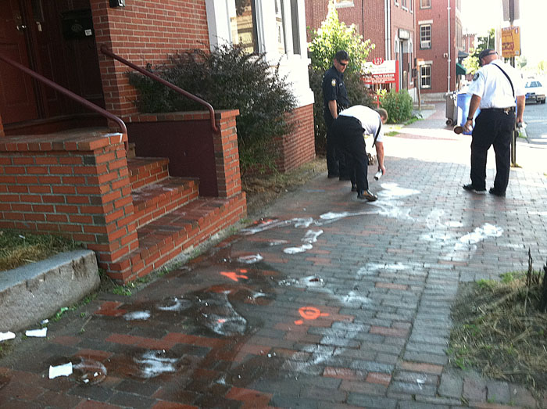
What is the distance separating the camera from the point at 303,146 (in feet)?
35.8

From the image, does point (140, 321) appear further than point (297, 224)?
No

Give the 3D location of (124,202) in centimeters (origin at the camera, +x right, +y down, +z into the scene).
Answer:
(-129, -1, 446)

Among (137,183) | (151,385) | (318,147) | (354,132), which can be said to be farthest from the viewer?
(318,147)

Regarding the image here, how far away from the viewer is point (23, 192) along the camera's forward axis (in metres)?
4.43

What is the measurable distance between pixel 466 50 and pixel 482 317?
77.8 metres

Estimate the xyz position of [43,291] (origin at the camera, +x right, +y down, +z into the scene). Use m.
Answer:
(-1.70, 0.64, 3.79)

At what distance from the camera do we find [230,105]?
22.5 ft

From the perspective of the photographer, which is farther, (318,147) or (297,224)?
(318,147)

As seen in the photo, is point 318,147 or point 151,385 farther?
point 318,147

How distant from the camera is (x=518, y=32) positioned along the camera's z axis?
37.8 feet

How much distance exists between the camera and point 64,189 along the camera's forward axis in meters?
4.25

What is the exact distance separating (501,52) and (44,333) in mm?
11352

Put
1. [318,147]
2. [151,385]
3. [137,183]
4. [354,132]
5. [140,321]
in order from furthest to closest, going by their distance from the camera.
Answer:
[318,147] > [354,132] > [137,183] > [140,321] > [151,385]

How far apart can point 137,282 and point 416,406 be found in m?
2.67

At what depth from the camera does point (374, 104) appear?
44.7 ft

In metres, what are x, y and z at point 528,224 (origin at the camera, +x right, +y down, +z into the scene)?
(2.97, 0.23, 5.97)

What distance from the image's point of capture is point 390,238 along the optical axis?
18.6 ft

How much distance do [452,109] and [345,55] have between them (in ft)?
35.7

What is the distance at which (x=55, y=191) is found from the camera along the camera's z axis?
14.1ft

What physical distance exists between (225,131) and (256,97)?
1298 millimetres

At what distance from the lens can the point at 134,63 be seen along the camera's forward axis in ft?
22.1

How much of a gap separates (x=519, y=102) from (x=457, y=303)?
4.73 metres
